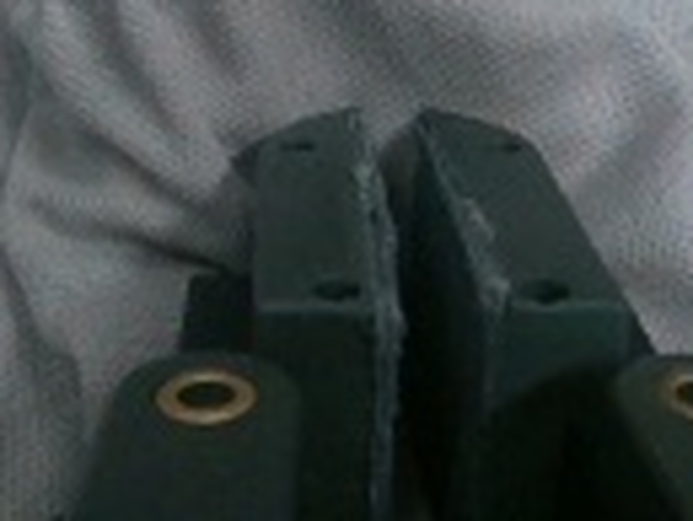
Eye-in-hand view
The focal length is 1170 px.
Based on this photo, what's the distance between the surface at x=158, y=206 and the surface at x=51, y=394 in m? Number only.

0.018

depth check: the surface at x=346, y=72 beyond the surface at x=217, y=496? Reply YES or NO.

YES

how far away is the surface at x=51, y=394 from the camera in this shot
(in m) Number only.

0.092

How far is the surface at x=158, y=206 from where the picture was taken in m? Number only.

0.096

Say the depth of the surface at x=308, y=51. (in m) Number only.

0.105

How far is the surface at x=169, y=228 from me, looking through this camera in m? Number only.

0.096

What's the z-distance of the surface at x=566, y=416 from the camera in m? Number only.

0.077

